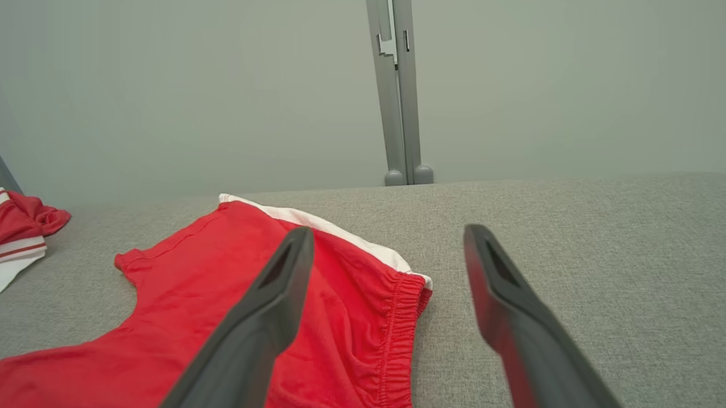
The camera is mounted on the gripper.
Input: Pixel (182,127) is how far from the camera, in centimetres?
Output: Approximately 77.6 cm.
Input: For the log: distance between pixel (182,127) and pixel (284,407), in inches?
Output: About 28.0 in apart.
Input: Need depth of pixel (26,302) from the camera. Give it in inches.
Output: 13.5 in or so.
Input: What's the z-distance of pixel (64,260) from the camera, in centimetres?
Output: Maybe 40.1 cm.
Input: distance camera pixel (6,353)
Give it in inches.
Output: About 11.5 in.
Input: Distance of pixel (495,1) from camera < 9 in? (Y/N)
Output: N
